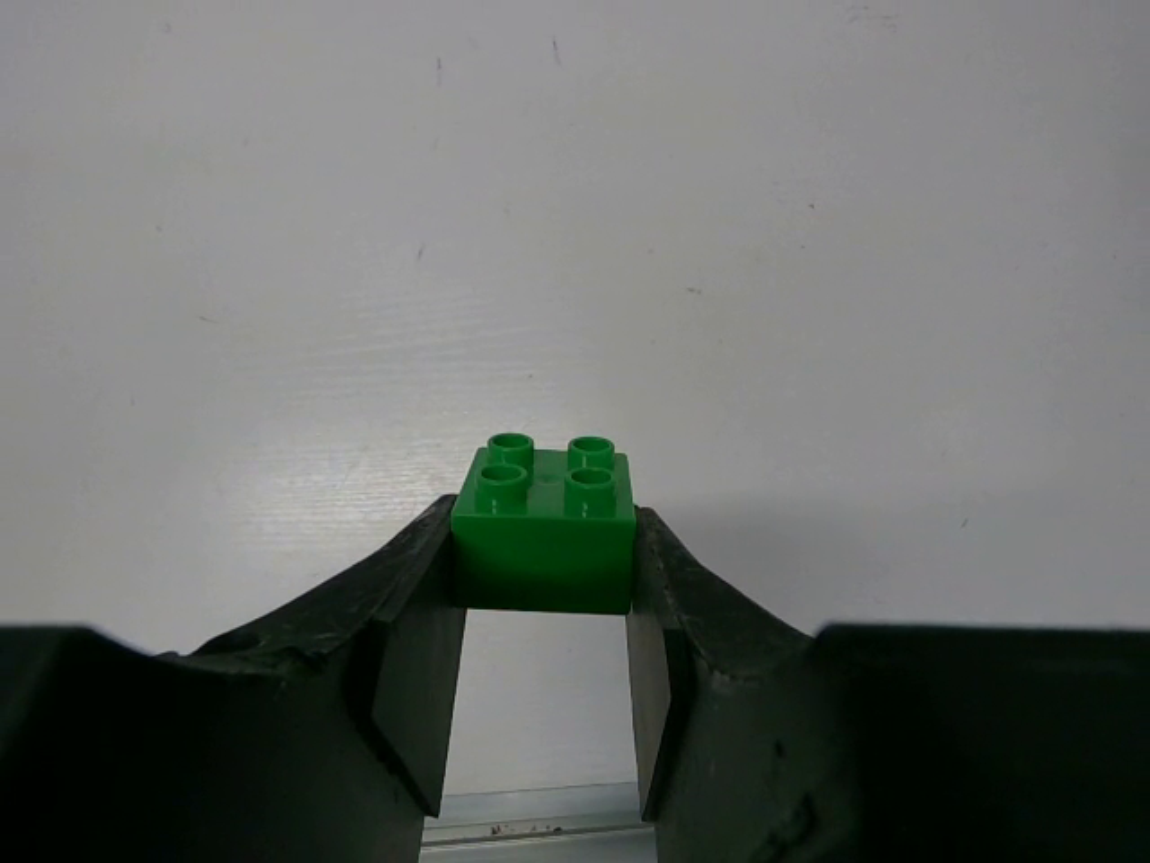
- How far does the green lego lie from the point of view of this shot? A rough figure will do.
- 5in
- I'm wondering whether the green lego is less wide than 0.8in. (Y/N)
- N
